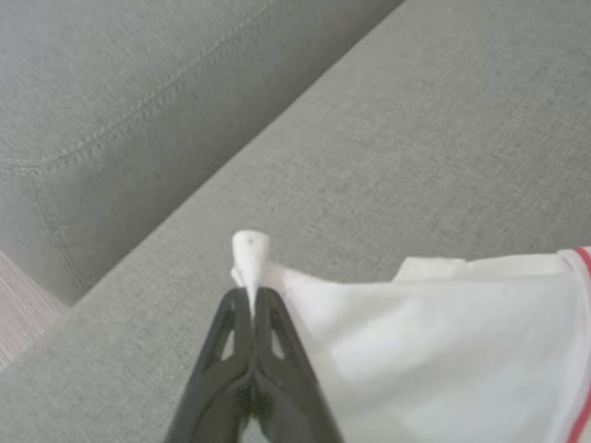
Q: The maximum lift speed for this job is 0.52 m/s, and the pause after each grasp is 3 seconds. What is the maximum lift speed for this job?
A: The maximum lift speed is 0.52 m/s.
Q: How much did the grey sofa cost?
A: I can't tell, because a photo doesn't show what the sofa cost.
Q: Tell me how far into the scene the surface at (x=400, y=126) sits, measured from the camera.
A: Its depth is about 9.5in.
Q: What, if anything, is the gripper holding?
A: The gripper is pinching a piece of white cloth.
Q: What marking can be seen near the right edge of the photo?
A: There is a red stripe on the white fabric there.
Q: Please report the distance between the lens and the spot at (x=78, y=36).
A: 12.6in.
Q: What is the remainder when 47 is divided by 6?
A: The remainder is 5, since 6 times 7 is 42.
